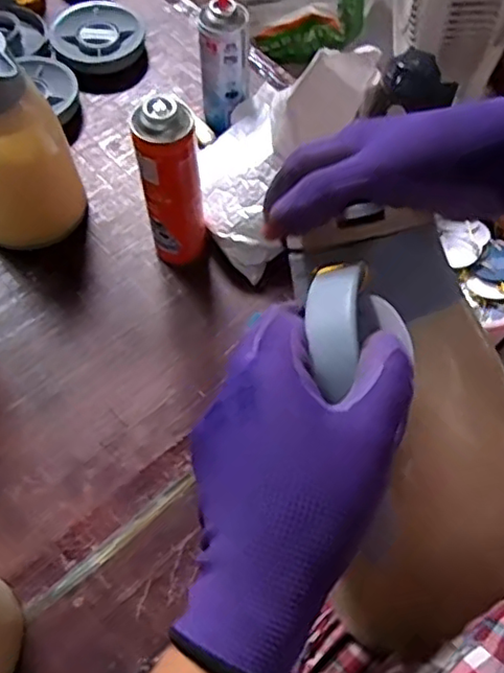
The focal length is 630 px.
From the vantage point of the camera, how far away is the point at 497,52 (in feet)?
3.06

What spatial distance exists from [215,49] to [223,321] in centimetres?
34.7

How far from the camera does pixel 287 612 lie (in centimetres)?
22.1

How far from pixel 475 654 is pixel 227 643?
3.89 inches

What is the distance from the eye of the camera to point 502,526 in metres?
0.35

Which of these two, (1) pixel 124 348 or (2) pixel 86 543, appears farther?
(1) pixel 124 348

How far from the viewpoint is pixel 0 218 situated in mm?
749

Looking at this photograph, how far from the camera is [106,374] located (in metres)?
0.71

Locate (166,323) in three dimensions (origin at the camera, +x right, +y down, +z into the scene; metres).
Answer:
(-0.101, -0.015, 0.745)

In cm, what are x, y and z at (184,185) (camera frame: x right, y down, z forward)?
(-7.2, -16.3, 67.9)

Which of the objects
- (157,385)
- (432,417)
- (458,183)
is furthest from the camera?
(157,385)

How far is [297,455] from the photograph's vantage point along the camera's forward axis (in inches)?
9.27

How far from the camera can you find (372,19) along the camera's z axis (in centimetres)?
156.8

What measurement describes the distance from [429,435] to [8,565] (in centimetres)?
45.6

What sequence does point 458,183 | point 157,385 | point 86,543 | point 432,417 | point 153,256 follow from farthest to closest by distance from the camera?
point 153,256 → point 157,385 → point 86,543 → point 432,417 → point 458,183

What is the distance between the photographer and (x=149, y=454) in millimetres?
677

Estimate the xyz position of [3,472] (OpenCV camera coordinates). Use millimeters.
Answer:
(-258, 142, 657)

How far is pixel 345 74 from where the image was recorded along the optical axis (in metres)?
0.64

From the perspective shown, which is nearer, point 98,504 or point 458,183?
point 458,183

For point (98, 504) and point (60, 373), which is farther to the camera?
point (60, 373)

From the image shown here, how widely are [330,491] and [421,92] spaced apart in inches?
21.56

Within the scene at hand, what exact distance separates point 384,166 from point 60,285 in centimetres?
57.5

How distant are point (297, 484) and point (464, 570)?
0.533ft
